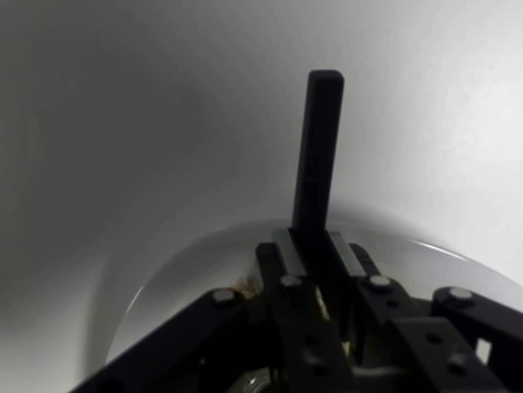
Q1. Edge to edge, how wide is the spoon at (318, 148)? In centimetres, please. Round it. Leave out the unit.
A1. 1

